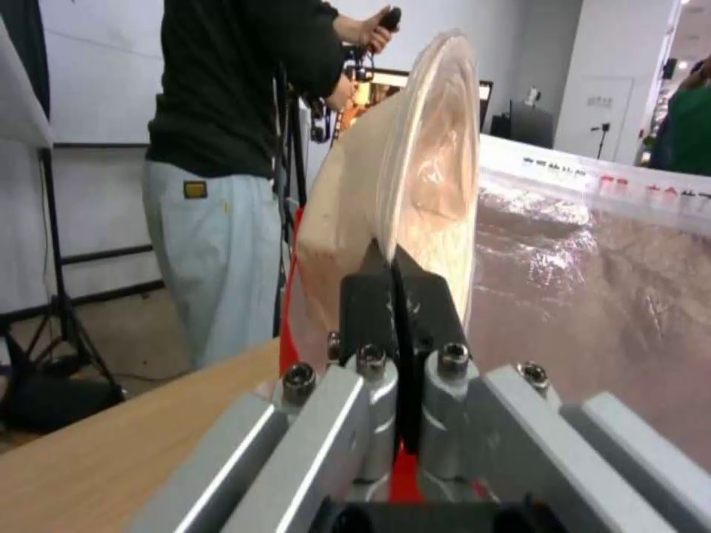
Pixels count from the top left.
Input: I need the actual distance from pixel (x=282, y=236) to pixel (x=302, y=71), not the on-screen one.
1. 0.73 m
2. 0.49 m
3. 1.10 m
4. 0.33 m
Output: 4. 0.33 m
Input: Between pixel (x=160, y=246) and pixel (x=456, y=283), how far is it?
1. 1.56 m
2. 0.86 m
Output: 2. 0.86 m
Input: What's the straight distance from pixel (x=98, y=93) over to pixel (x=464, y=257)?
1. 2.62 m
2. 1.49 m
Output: 1. 2.62 m
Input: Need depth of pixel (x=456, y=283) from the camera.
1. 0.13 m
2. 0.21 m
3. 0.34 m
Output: 2. 0.21 m
